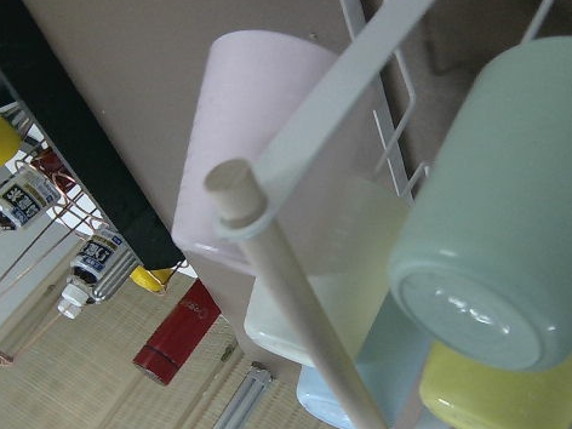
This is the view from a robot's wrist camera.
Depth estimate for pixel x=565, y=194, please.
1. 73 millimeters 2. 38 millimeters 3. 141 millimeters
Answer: 3.
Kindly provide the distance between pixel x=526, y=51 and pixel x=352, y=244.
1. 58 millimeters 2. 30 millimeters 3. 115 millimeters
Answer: 3.
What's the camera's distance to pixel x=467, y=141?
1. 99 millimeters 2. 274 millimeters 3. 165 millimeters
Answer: 3.
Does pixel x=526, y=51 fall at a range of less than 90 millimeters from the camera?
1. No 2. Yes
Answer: 1.
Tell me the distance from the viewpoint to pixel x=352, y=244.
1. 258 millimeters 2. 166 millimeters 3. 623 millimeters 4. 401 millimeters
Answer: 1.
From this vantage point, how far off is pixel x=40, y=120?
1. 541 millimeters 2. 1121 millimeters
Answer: 1.
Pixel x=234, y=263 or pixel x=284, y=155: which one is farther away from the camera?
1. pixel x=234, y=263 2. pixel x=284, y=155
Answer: 1.
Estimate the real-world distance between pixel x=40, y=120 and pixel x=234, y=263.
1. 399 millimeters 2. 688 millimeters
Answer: 1.
